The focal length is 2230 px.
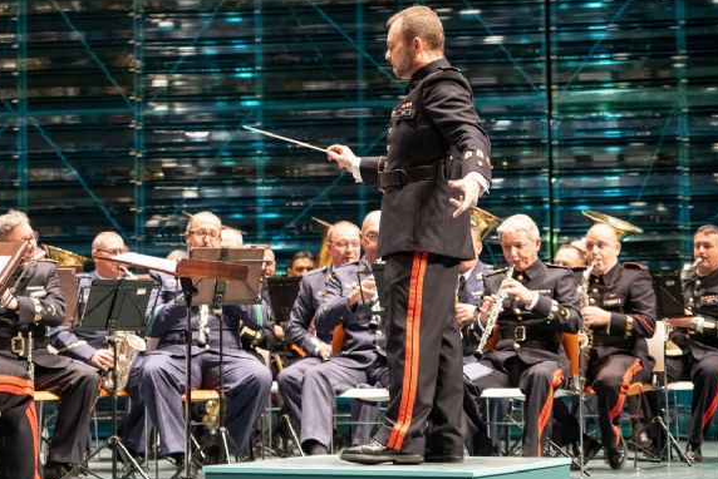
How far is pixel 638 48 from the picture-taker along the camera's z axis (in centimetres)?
1794

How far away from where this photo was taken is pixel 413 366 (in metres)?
7.10

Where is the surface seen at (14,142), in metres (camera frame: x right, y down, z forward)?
(-2.88, -0.81, 18.69)

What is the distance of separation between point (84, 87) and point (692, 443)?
690 cm

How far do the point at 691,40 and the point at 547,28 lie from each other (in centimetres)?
115

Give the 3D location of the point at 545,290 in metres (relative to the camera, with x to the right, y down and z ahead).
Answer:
(0.99, 0.27, 11.93)

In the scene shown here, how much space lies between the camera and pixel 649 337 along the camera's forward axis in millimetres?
13243

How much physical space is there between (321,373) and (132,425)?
173cm

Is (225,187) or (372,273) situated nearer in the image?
(372,273)

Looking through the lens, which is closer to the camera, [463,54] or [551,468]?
[551,468]

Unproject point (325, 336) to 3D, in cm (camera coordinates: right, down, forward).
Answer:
(-20, 59, 1352)

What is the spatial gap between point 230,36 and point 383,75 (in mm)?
1353

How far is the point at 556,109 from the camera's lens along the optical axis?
17996 mm

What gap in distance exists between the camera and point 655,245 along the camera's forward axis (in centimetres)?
1772

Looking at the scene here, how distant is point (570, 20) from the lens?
17.9 meters

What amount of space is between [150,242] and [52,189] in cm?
99

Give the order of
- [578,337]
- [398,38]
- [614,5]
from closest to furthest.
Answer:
[398,38] < [578,337] < [614,5]

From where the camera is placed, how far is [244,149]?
18.6 metres

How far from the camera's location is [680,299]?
14.1 metres

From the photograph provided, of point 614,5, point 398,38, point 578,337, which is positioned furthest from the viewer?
point 614,5

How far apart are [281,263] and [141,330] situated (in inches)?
196

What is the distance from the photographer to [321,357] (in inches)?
511

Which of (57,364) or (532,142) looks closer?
(57,364)
